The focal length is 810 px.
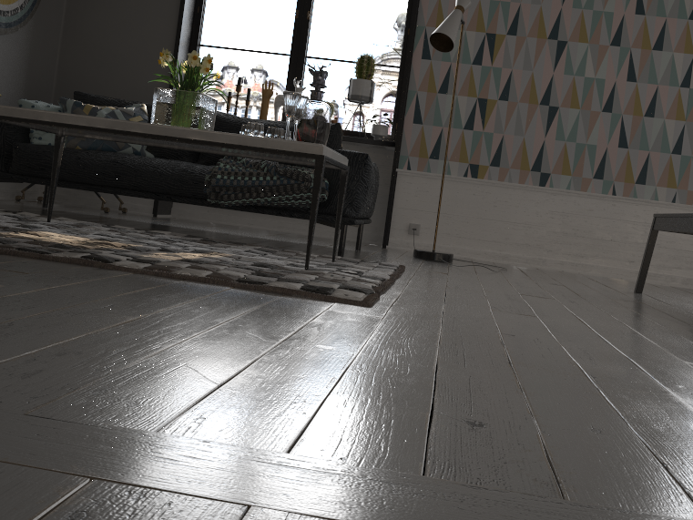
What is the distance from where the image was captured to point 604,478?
1010 millimetres

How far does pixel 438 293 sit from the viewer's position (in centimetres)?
303

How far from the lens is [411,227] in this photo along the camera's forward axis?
5972 millimetres

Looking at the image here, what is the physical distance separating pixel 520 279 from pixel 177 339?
3.19 metres

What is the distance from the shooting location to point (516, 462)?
103 centimetres

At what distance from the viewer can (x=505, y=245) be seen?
19.4 feet

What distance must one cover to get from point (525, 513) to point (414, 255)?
14.1ft

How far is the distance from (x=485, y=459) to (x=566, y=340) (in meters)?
1.31

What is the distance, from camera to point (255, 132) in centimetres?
347

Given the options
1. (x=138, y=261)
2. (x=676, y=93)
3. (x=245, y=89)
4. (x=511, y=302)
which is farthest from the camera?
(x=245, y=89)

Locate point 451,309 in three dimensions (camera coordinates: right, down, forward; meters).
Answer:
(0.34, 0.16, 2.62)

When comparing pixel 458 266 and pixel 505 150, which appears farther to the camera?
pixel 505 150

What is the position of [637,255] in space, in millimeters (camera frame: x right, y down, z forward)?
(2106, -33, 5780)

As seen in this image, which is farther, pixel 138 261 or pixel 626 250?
pixel 626 250

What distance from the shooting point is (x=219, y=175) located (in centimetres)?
439

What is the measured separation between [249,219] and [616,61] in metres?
3.04

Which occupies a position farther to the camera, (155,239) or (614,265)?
(614,265)

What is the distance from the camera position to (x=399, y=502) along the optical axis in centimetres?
84

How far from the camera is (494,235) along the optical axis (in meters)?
5.91

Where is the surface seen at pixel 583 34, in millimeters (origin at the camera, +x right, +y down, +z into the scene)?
(1735, -1652, 5748)

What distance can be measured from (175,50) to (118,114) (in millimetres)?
1463

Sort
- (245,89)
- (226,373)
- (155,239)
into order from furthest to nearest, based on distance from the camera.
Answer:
(245,89) → (155,239) → (226,373)

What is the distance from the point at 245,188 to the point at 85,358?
3.08 metres
